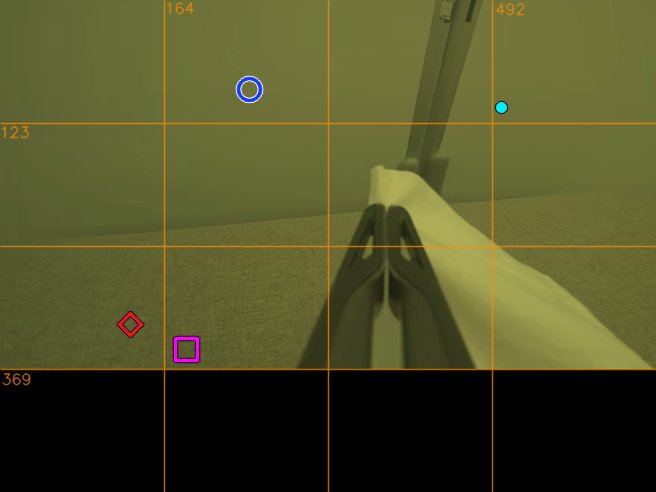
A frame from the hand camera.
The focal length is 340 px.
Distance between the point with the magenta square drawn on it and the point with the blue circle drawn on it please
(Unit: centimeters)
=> 30.8 cm
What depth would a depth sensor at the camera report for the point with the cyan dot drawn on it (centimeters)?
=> 50.4 cm
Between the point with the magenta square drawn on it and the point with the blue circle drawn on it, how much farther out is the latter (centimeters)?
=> 24.2 cm
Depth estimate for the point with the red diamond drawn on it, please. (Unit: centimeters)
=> 18.4 cm
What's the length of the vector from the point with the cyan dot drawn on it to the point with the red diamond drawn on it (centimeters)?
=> 52.3 cm
